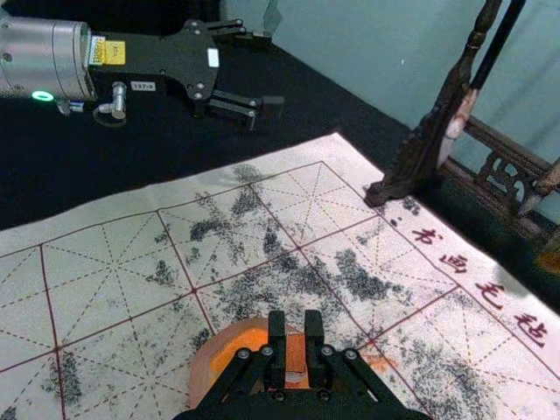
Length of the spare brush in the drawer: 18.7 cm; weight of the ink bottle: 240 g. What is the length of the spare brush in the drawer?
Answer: The spare brush in the drawer is 18.7 cm long.
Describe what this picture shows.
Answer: A robot's gripper hovers over an ink-stained white calligraphy mat with a red grid, with another robot arm at the upper left and a dark carved stand holding brushes at the right.
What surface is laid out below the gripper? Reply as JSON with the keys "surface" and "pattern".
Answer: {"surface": "white calligraphy mat", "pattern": "red grid with dashed guide lines"}
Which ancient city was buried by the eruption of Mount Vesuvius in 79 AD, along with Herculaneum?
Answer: Pompeii was buried by the eruption along with Herculaneum.
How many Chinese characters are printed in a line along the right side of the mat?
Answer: Four characters
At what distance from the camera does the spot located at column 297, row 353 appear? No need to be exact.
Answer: 0.15 meters.
